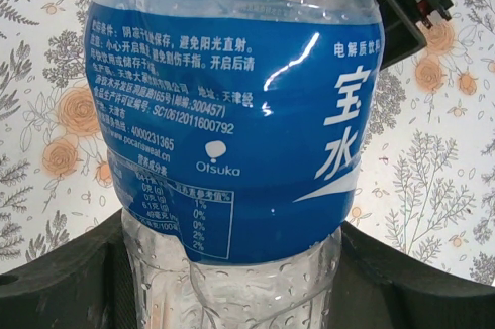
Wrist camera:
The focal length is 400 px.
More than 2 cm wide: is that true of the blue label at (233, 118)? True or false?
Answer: True
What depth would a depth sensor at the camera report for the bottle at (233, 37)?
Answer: Roughly 6.1 cm
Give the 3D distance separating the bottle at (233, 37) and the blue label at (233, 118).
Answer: Roughly 1.3 cm
